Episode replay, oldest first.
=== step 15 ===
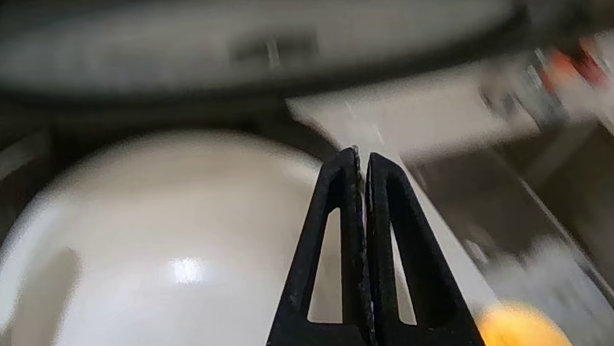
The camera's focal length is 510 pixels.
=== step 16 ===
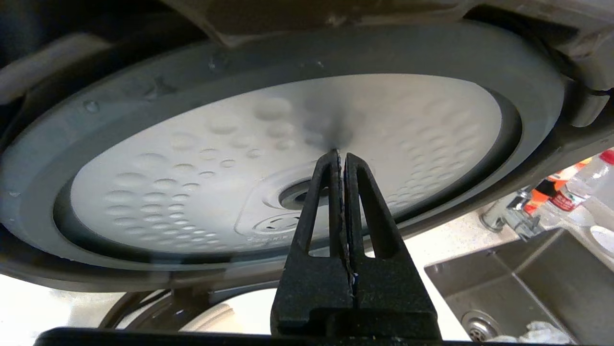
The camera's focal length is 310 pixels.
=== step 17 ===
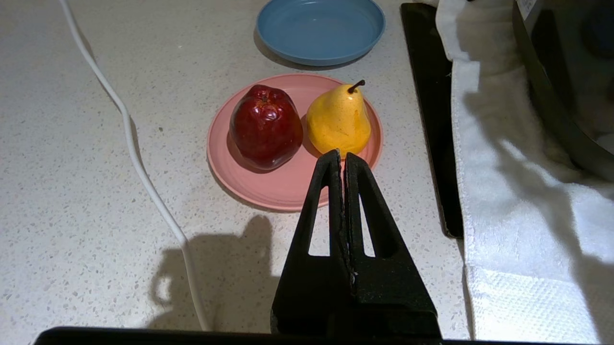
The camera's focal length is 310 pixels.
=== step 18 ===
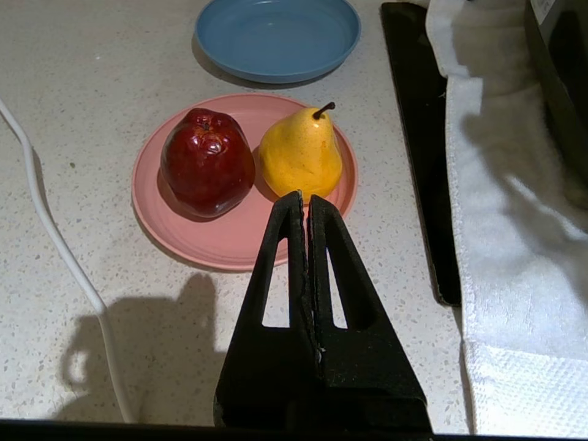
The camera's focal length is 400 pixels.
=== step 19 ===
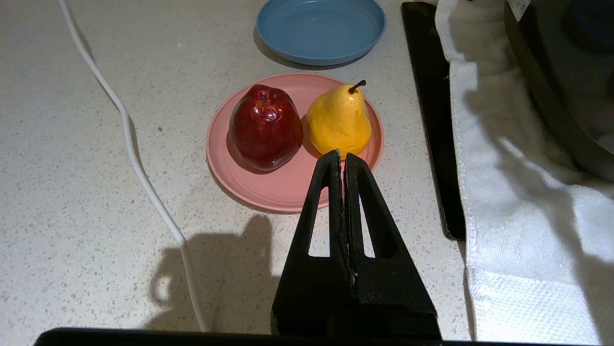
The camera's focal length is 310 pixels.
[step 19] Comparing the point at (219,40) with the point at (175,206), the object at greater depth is the point at (219,40).
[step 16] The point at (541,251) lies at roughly 84.1cm from the camera.
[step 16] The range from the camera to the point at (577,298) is 78.5cm.
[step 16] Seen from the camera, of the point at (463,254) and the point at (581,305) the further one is the point at (581,305).
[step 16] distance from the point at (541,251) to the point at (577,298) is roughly 13.0cm
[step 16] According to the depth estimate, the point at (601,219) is 80.2cm from the camera.
